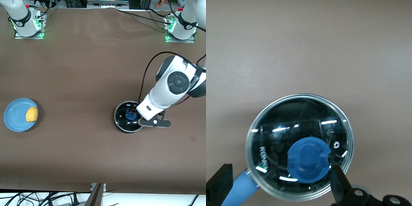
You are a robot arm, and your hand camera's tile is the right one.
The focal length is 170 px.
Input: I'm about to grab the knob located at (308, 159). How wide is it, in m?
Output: Roughly 0.052 meters.
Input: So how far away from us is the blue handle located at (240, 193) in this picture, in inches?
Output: 10.0 inches from the camera.
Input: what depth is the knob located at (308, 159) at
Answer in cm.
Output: About 20.9 centimeters.
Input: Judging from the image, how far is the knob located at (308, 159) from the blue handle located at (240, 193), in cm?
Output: It comes to 13.0 centimeters.
